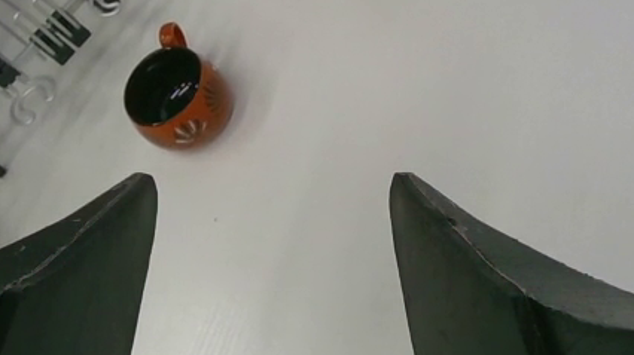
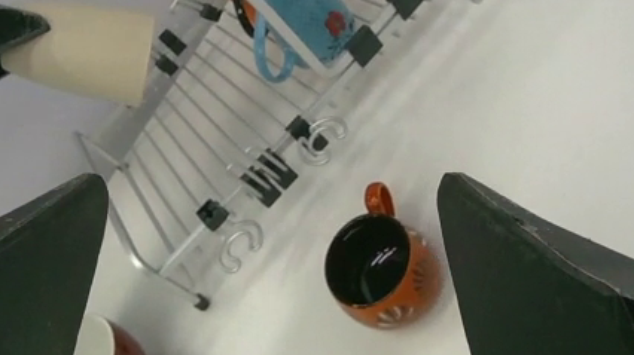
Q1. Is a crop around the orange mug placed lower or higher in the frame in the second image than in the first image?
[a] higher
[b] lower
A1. b

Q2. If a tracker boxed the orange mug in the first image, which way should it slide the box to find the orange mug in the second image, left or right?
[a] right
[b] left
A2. a

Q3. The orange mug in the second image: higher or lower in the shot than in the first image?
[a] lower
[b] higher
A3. a

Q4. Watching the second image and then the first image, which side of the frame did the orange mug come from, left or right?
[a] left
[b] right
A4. b

